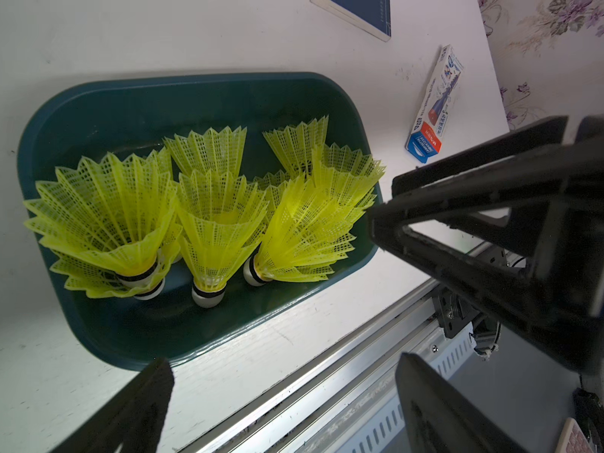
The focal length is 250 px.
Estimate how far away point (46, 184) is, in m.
0.126
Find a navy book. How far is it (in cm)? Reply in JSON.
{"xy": [374, 17], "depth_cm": 34.0}
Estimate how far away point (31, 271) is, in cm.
17.5
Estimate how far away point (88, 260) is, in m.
0.120
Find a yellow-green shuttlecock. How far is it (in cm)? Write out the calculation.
Pixel: (223, 194)
Edges: (223, 173), (223, 295)
Size in the image = 295 - 173 = 122 px
Actual size ~ 9.1 cm
Depth = focal length * actual size / size in the image = 250 * 9.1 / 122 = 18.6 cm
